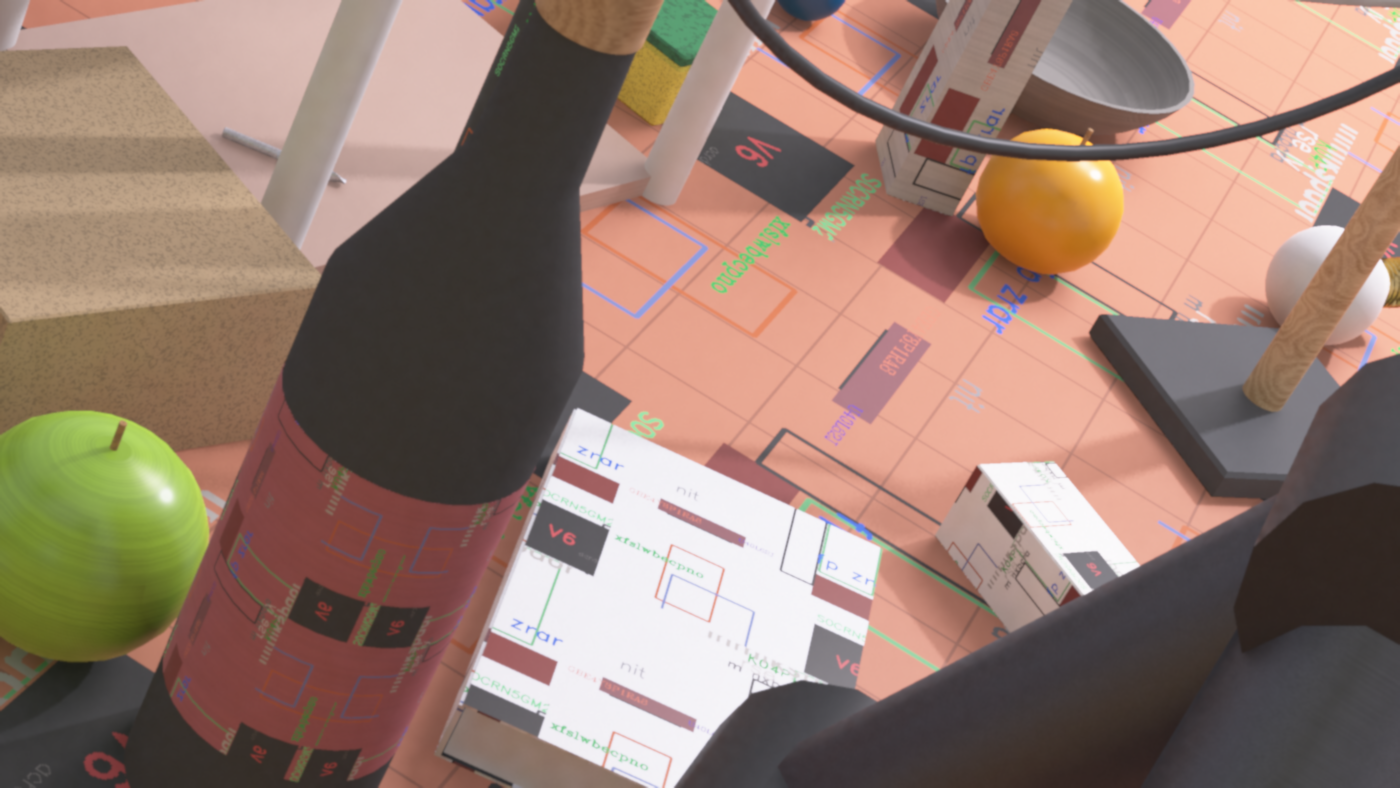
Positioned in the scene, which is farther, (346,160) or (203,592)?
(346,160)

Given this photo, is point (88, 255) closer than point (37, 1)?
Yes

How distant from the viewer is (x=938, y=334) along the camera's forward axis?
50.77 inches

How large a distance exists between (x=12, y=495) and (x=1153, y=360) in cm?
61.9

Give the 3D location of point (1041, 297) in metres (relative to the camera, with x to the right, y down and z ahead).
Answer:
(0.160, -0.045, 1.357)

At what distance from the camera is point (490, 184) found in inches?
29.73

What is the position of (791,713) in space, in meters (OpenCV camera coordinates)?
(0.026, 0.090, 0.821)

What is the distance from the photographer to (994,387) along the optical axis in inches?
50.11

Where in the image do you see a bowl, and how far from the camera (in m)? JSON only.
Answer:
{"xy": [1105, 70], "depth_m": 1.563}

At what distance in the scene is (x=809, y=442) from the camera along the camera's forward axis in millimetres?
1176

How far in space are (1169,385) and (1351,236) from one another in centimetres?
10.4

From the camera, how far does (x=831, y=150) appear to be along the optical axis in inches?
54.64

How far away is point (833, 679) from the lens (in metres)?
1.01

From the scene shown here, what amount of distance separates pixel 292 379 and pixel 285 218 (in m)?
0.28

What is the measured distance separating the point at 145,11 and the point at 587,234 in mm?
206

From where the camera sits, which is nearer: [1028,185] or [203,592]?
[203,592]

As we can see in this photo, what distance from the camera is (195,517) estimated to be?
884 millimetres

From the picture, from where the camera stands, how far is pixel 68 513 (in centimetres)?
85.6
